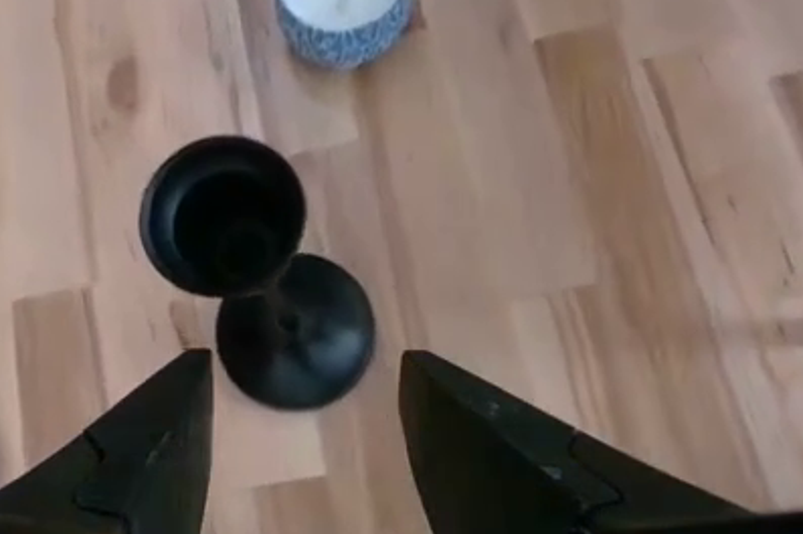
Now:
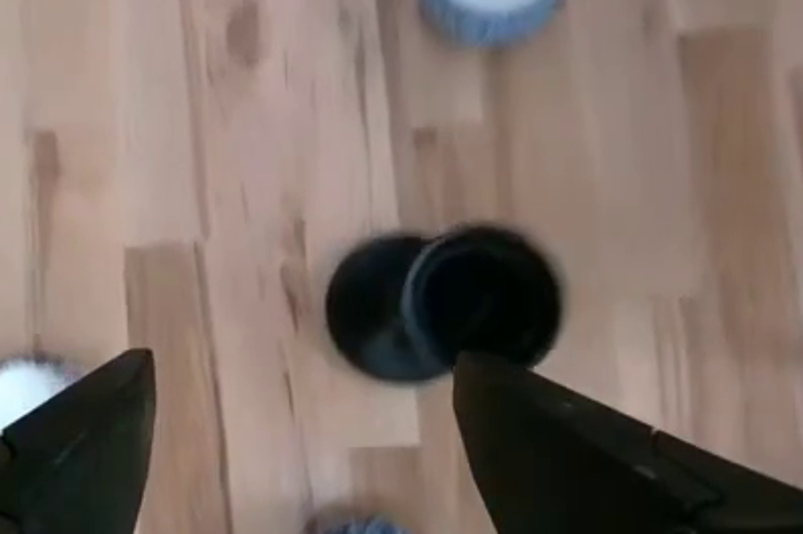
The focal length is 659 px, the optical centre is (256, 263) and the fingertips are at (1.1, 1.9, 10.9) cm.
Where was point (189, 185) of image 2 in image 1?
[76, 232]
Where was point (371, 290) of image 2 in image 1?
[259, 315]
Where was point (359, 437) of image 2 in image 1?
[261, 475]
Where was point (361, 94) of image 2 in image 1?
[237, 127]
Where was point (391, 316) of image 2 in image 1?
[280, 339]
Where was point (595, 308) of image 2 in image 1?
[493, 310]
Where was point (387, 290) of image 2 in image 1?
[275, 313]
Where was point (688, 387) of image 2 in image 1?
[600, 378]
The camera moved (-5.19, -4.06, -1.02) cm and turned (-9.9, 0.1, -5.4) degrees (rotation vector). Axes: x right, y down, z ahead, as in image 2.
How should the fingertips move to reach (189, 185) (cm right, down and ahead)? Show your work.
Same point in image 1: (76, 232)
Lens distortion: small
With the camera's turn undone = (76, 232) rotated by (9.9, -0.1, 5.4) degrees = (79, 98)
Parallax in x = 79 - 189 = -110 px
Pixels from centre = 79 - 256 = -177 px
Depth = (focal length · move right - pixels from centre · move ahead) / parallax = (659 · (-5.19) - (-177) · (-1.02)) / (-110) = (-3420.21 - 180.54) / (-110) = -3600.75 / (-110) = 32.7 cm
Right of the camera = (x - centre x) · depth / focal length = (189 - 256) · 32.7 / 659 = -3.3 cm
Down from the camera = (y - centre y) · depth / focal length = (185 - 263) · 32.7 / 659 = -3.9 cm
From the fingertips = (right, down, depth) - fingertips = (-3.3, -3.9, 32.7) - (1.1, 1.9, 10.9) = (-4.4, -5.8, 21.8) cm
Between the fingers? no
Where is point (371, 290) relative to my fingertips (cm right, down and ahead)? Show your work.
Same point in image 1: (259, 315)
Lens distortion: small
With the camera's turn undone = (259, 315) rotated by (9.9, -0.1, 5.4) degrees = (258, 201)
Parallax in x = 258 - 371 = -113 px
Pixels from centre = 258 - 256 = 2 px
Depth = (focal length · move right - pixels from centre · move ahead) / parallax = (659 · (-5.19) - 2 · (-1.02)) / (-113) = (-3420.21 - (-2.04)) / (-113) = -3418.17 / (-113) = 30.2 cm
Right of the camera = (x - centre x) · depth / focal length = (371 - 256) · 30.2 / 659 = 5.3 cm
Down from the camera = (y - centre y) · depth / focal length = (290 - 263) · 30.2 / 659 = 1.2 cm
From the fingertips = (right, down, depth) - fingertips = (5.3, 1.2, 30.2) - (1.1, 1.9, 10.9) = (4.2, -0.7, 19.3) cm
Between the fingers? no
